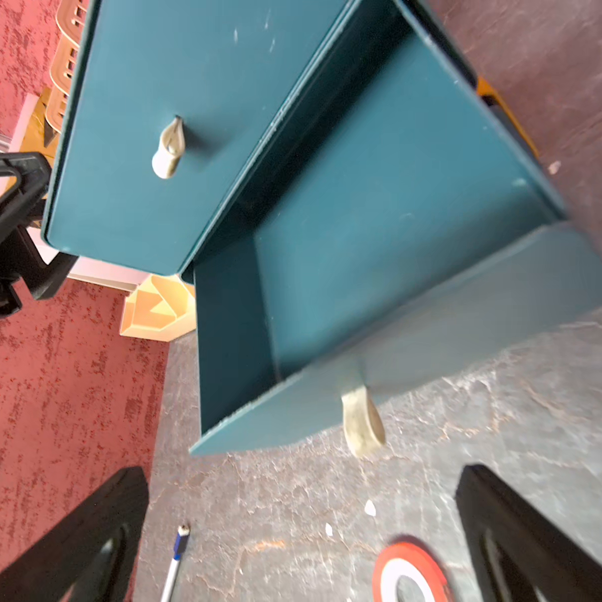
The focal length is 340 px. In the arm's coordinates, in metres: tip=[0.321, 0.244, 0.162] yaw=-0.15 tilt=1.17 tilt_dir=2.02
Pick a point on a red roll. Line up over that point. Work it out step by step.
Red roll: pixel (410, 573)
Going straight down, the gripper lands at: (526, 469)
Offset right in the image ≈ -0.075 m
Offset up in the image ≈ -0.057 m
Image right, in the arm's axes = (cos(yaw), sin(yaw)) = (cos(-0.15), sin(-0.15)) = (0.989, -0.149)
Image up, in the arm's axes = (-sin(yaw), cos(yaw)) = (0.149, 0.989)
Move = offset right × image right + offset up × image up = -0.075 × (0.989, -0.149) + (-0.057) × (0.149, 0.989) = (-0.083, -0.045) m
Target = tip + move = (0.321, 0.244) + (-0.083, -0.045) = (0.238, 0.199) m
Distance to move = √((-0.083)² + (-0.045)²) = 0.094 m
Lined up to begin with (within 0.02 m)? 0.094 ≥ 0.02, so no
